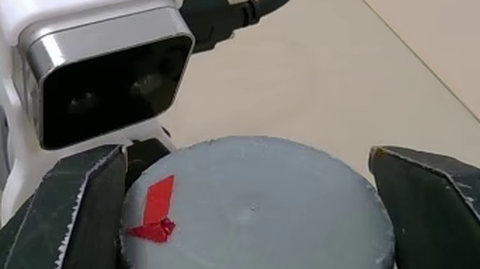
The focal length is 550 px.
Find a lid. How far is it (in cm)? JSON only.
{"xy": [256, 234], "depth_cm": 8.8}
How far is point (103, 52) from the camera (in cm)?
12.4
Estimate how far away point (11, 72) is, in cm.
14.2
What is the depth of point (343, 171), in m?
0.100
